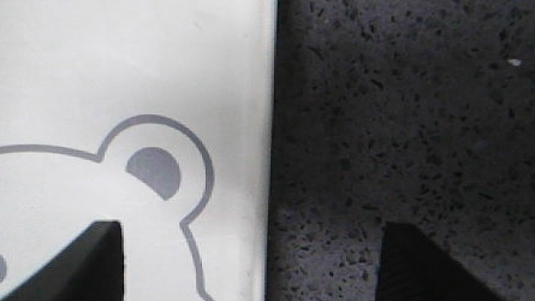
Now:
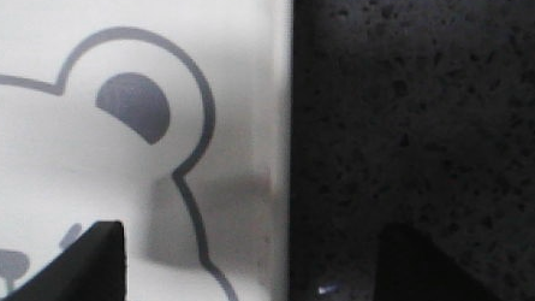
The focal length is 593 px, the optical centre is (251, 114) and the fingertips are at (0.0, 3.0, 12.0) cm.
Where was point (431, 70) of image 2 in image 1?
[366, 152]
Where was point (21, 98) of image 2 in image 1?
[68, 163]
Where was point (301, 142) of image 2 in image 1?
[275, 201]
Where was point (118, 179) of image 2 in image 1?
[137, 227]
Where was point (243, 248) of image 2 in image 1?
[230, 280]
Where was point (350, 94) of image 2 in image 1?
[310, 167]
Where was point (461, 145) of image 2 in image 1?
[387, 205]
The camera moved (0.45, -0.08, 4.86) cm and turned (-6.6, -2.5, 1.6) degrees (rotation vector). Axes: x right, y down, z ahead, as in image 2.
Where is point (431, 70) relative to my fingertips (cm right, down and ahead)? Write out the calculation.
Match in image 1: (366, 152)
Lens distortion: small
Corrected for the turn = (366, 152) rotated by (6.6, 2.5, -1.6) degrees = (393, 80)
Shift in x = 393 − 431 = -38 px
Pixels from centre = 393 − 251 = 142 px
Depth = (focal length × move right − pixels from centre × move ahead) ÷ shift = (593 × 0.45 − 142 × 4.86) ÷ (-38) = (266.85 − 690.12) ÷ (-38) = -423.27 ÷ (-38) = 11.1 cm
Right of the camera = (x − centre x) × depth ÷ focal length = (431 − 251) × 11.1 ÷ 593 = 3.4 cm
Down from the camera = (y − centre y) × depth ÷ focal length = (70 − 114) × 11.1 ÷ 593 = -0.8 cm
From the fingertips = (right, down, depth) − fingertips = (3.4, -0.8, 11.1) − (0.0, 3.0, 12.0) = (3.4, -3.8, -0.9) cm
Between the fingers? no
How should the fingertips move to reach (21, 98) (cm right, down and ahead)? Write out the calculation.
Match in image 1: (68, 163)
Lens distortion: small
Corrected for the turn = (68, 163) rotated by (6.6, 2.5, -1.6) degrees = (97, 99)
Shift in x = 97 − 21 = 76 px
Pixels from centre = 97 − 251 = -154 px
Depth = (focal length × move right − pixels from centre × move ahead) ÷ shift = (593 × 0.45 − (-154) × 4.86) ÷ 76 = (266.85 − (-748.44)) ÷ 76 = 1015.29 ÷ 76 = 13.4 cm
Right of the camera = (x − centre x) × depth ÷ focal length = (21 − 251) × 13.4 ÷ 593 = -5.2 cm
Down from the camera = (y − centre y) × depth ÷ focal length = (98 − 114) × 13.4 ÷ 593 = -0.4 cm
From the fingertips = (right, down, depth) − fingertips = (-5.2, -0.4, 13.4) − (0.0, 3.0, 12.0) = (-5.2, -3.4, 1.4) cm
Between the fingers? no
